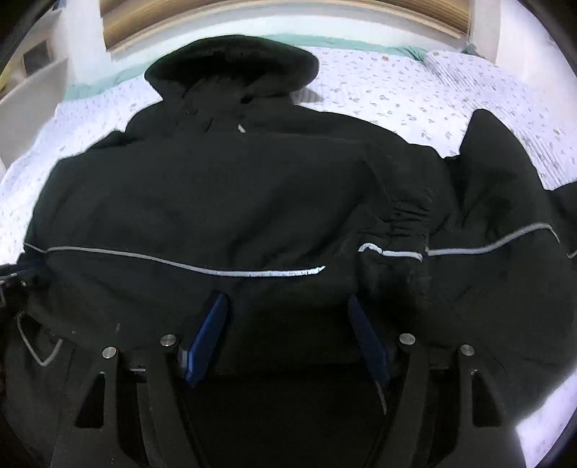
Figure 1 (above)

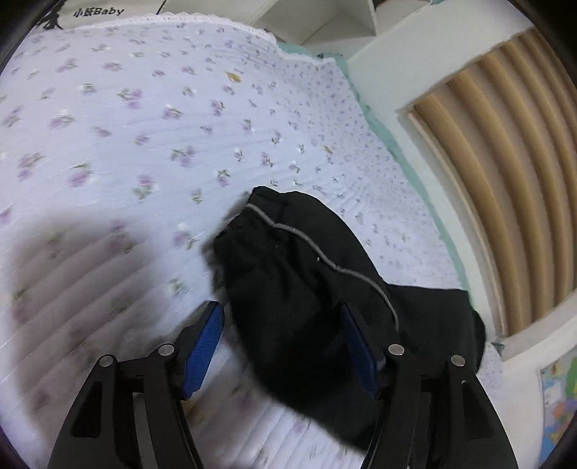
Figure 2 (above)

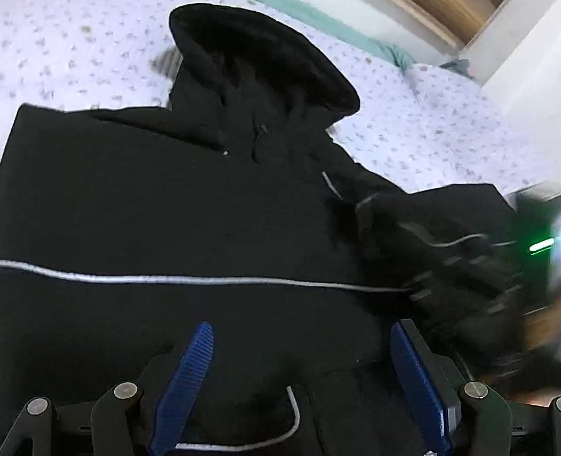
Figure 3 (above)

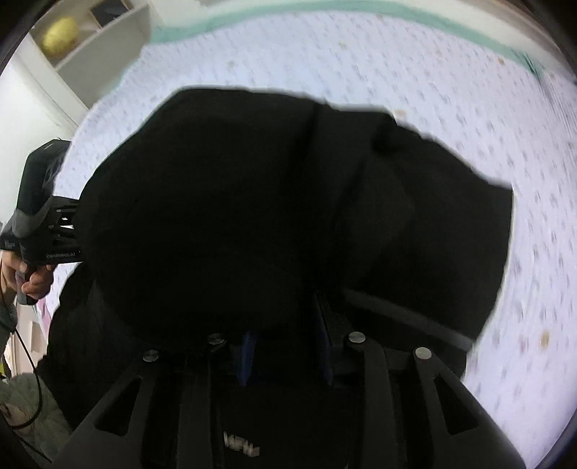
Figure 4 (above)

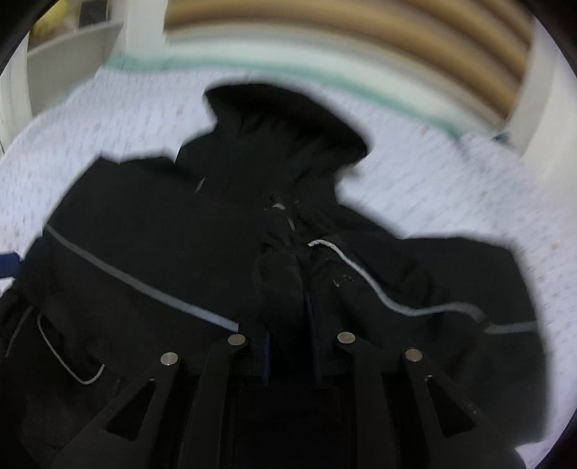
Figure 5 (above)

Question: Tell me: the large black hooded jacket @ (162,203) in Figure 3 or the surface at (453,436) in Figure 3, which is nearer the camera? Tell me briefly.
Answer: That would be the surface at (453,436) in Figure 3.

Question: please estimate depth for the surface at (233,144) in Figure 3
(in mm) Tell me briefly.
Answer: Roughly 305 mm.

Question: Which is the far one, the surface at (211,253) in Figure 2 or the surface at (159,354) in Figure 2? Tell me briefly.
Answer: The surface at (211,253) in Figure 2, by depth.

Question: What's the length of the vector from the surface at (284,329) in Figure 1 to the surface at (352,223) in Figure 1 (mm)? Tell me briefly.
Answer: About 75 mm apart.

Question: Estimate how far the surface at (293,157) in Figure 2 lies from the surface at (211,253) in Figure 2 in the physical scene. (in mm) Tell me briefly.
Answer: roughly 168 mm

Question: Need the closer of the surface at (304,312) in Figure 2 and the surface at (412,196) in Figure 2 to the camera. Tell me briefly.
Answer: The surface at (304,312) in Figure 2 is nearer the lens.

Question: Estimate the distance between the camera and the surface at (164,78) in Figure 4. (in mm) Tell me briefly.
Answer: Approximately 485 mm.

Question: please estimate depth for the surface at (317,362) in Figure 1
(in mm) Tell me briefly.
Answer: Somewhere near 100 mm.

